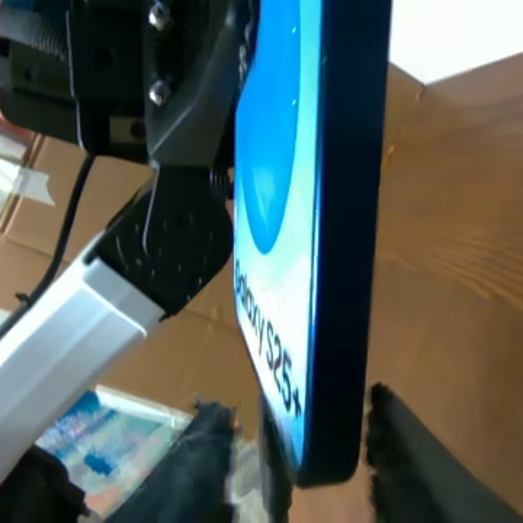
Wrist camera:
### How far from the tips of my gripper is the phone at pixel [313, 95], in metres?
~0.066 metres

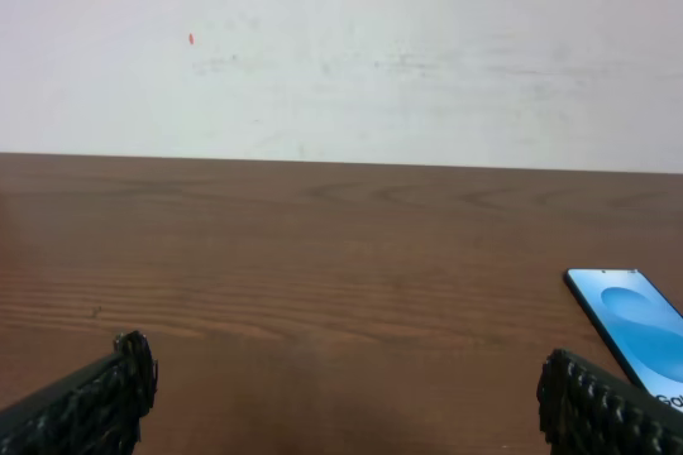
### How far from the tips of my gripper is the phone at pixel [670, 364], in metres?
~0.319 metres

